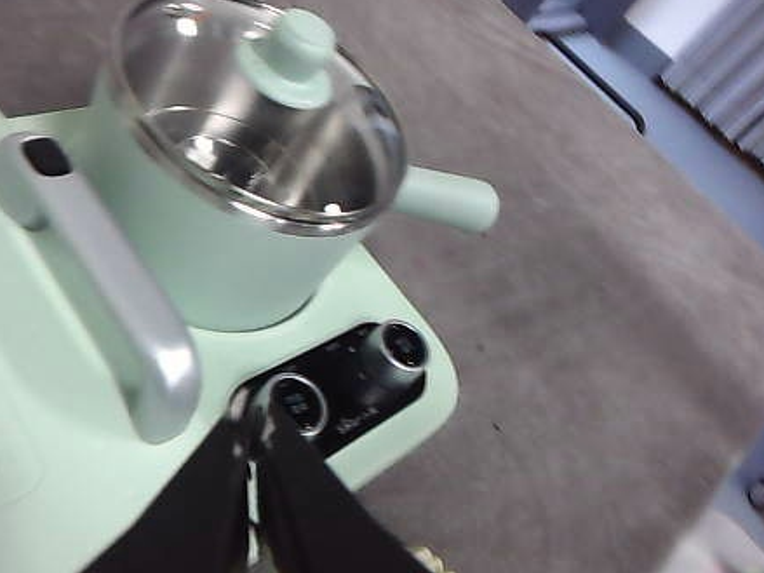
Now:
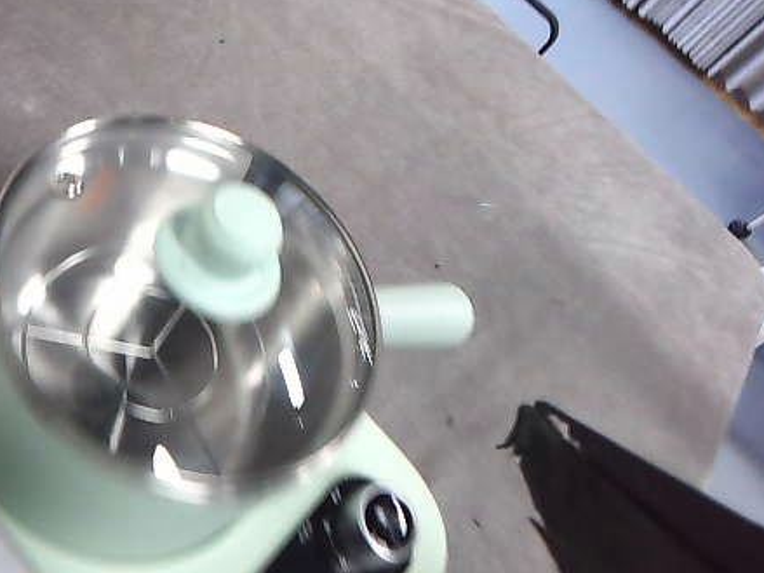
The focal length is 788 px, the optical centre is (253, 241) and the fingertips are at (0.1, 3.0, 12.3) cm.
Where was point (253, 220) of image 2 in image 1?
[315, 30]
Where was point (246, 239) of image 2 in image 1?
[308, 41]
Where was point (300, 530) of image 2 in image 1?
[326, 343]
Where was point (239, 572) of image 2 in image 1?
[274, 354]
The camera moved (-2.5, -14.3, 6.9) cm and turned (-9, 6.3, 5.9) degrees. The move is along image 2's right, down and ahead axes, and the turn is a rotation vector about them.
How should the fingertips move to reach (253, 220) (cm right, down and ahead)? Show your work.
Match in image 1: (315, 30)
Lens distortion: small
Without the rotation = (315, 30) rotated by (9, -6.3, -5.9) degrees = (199, -110)
Parallax in y = -110 - 220 = -330 px
Pixels from centre = -110 - 241 = -351 px
Depth = (focal length * move down - pixels from centre * move ahead) / parallax = (788 * (-14.3) - (-351) * 6.9) / (-330) = (-11268.4 - (-2421.9)) / (-330) = -8846.5 / (-330) = 26.8 cm
Right of the camera = (x - centre x) * depth / focal length = (253 - 253) * 26.8 / 788 = 0.0 cm
Down from the camera = (y - centre y) * depth / focal length = (220 - 241) * 26.8 / 788 = -0.7 cm
Offset = (right, down, depth) - fingertips = (0.0, -0.7, 26.8) - (0.1, 3.0, 12.3) = (-0.1, -3.7, 14.5) cm
Between the fingers? no
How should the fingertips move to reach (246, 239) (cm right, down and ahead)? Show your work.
Match in image 1: (308, 41)
Lens distortion: small
Without the rotation = (308, 41) rotated by (9, -6.3, -5.9) degrees = (193, -98)
Parallax in y = -98 - 239 = -337 px
Pixels from centre = -98 - 241 = -339 px
Depth = (focal length * move down - pixels from centre * move ahead) / parallax = (788 * (-14.3) - (-339) * 6.9) / (-337) = (-11268.4 - (-2339.1)) / (-337) = -8929.3 / (-337) = 26.5 cm
Right of the camera = (x - centre x) * depth / focal length = (246 - 253) * 26.5 / 788 = -0.2 cm
Down from the camera = (y - centre y) * depth / focal length = (239 - 241) * 26.5 / 788 = -0.1 cm
Offset = (right, down, depth) - fingertips = (-0.2, -0.1, 26.5) - (0.1, 3.0, 12.3) = (-0.3, -3.1, 14.2) cm
Between the fingers? no
